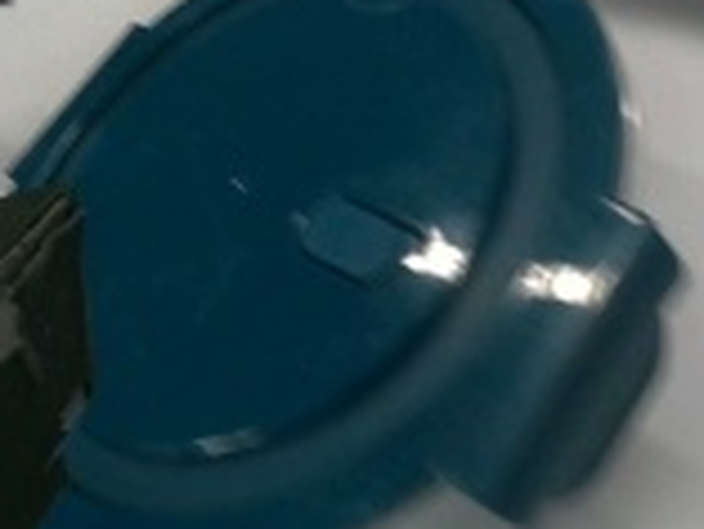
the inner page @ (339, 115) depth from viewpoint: Inner page not found.
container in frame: True.
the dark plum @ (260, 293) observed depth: Not in this picture.
